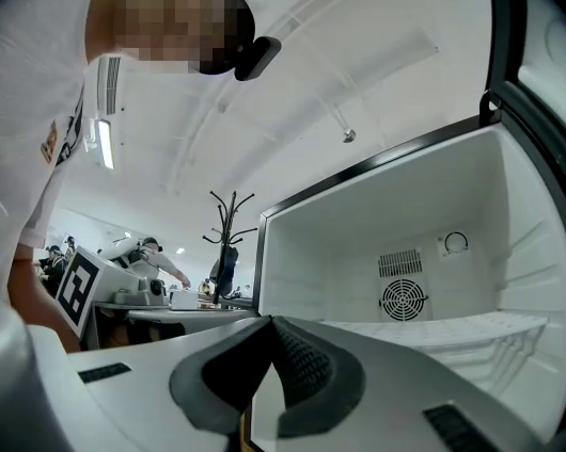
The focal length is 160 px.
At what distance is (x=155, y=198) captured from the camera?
425.3cm

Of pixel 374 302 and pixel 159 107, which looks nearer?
pixel 374 302

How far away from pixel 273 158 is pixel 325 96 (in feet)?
5.611

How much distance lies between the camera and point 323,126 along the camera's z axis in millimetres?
3001

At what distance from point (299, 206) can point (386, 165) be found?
0.149 meters

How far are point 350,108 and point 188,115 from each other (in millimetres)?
3129

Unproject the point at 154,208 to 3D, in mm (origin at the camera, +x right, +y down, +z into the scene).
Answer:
(-4097, -628, 4281)

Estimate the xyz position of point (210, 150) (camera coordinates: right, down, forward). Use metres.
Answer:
(-1.634, -1.767, 3.363)

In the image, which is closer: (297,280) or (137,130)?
(297,280)

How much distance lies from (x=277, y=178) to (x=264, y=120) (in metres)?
1.514

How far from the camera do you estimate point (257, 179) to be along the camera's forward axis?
13.715 ft

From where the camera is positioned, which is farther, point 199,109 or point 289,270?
point 199,109

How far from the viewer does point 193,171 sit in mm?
3754

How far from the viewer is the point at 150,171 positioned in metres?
3.514

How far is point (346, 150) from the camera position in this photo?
3418mm

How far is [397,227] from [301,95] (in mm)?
3286

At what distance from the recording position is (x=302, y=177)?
4.118m

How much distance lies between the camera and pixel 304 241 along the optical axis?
14.40 inches

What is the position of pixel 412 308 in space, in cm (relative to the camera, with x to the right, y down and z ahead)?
(26.1, 15.8, 25.2)

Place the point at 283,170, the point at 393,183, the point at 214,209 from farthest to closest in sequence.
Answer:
the point at 214,209 > the point at 283,170 > the point at 393,183

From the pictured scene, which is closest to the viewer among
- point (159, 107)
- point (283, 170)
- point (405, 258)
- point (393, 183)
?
point (393, 183)

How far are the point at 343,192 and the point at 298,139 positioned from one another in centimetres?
354.2

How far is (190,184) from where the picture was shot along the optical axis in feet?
13.507
